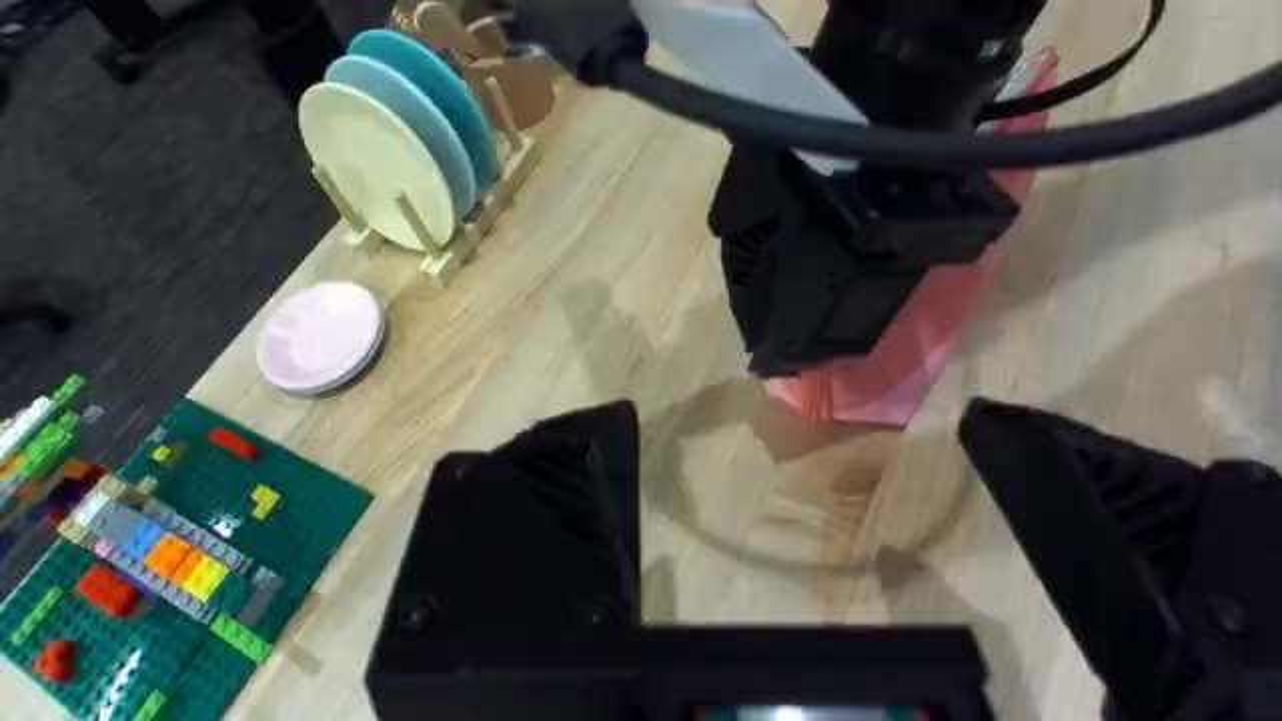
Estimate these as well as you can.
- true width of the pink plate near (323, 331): 79 mm.
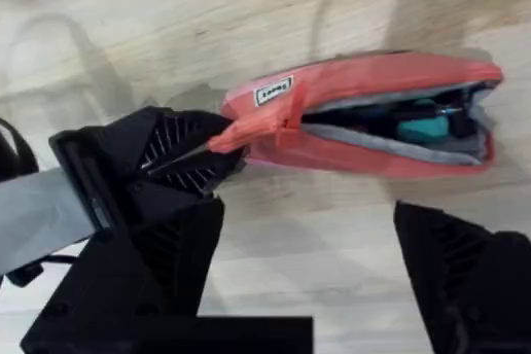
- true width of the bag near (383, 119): 88 mm.
